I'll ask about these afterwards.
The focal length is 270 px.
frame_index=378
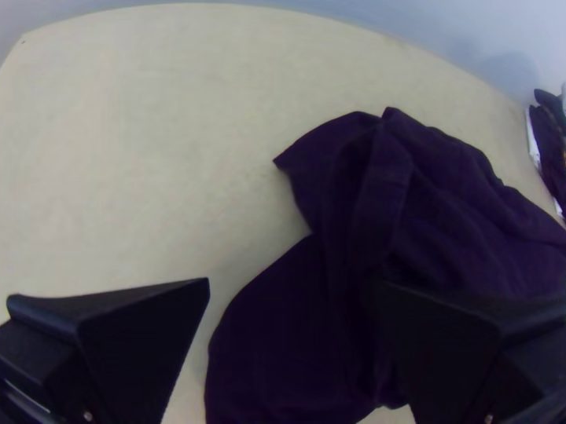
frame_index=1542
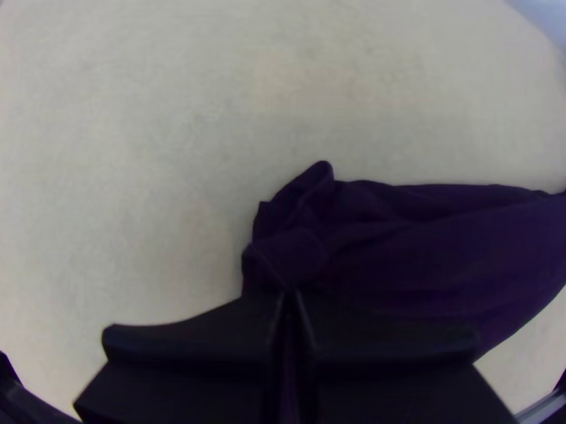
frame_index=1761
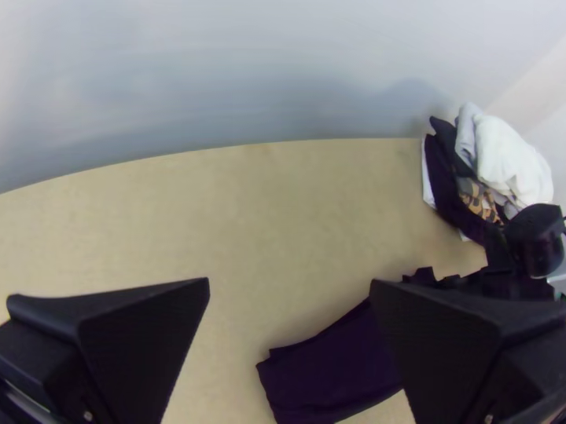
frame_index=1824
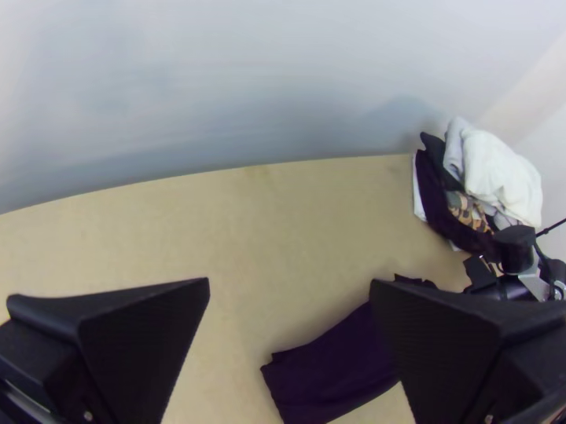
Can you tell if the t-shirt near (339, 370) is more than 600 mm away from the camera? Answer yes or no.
no

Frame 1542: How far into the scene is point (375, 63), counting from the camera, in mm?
152 mm

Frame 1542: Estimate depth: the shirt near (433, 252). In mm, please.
143 mm

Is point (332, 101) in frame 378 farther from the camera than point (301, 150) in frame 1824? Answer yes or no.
no

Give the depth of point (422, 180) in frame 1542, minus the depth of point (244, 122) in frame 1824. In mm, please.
-370 mm

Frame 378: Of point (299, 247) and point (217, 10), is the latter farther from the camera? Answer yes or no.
yes

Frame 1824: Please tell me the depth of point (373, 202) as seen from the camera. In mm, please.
502 mm

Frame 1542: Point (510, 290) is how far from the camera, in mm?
156 mm

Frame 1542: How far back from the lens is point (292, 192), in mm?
134 mm

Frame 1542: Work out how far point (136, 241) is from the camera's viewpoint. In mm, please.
124 mm

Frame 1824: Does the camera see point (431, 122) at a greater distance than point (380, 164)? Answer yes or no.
yes

